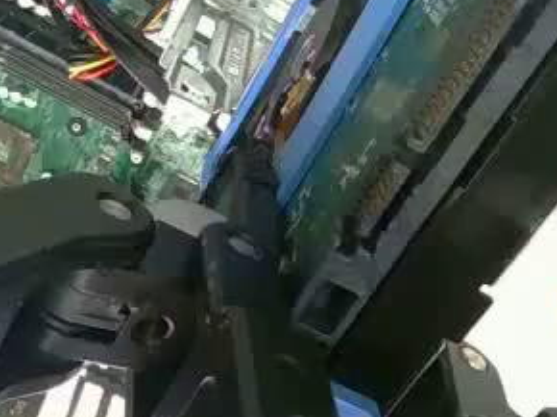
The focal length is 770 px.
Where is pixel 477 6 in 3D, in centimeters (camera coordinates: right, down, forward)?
(2.7, -2.7, 10.5)

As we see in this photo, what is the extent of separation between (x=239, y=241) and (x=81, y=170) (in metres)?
0.363

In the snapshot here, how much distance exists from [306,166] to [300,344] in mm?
57

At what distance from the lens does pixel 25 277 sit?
8.9 cm

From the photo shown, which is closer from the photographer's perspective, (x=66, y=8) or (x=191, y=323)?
(x=191, y=323)

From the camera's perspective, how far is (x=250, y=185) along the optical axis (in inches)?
5.79

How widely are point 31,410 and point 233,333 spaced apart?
43.4 cm

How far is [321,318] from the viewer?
119 mm

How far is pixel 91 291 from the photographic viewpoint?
10.0cm

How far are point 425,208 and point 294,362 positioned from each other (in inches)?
1.34

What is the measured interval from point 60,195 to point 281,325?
0.036m

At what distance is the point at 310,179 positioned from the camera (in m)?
0.140

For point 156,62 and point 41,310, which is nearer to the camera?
point 41,310

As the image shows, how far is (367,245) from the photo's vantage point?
0.114 metres

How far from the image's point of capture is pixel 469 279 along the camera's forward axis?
113 millimetres

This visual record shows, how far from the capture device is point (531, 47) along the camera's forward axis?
100 millimetres

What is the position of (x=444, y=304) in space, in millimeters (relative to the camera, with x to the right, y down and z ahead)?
(25, 15, 116)

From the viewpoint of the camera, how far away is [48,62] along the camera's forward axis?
425mm

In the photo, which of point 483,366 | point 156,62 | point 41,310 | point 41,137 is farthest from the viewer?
point 41,137

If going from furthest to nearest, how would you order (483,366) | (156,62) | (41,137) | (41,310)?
(41,137)
(156,62)
(483,366)
(41,310)

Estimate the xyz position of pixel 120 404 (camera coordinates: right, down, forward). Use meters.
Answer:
(-0.112, 0.139, 0.528)

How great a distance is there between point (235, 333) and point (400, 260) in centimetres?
3.3

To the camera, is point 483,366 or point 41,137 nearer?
point 483,366
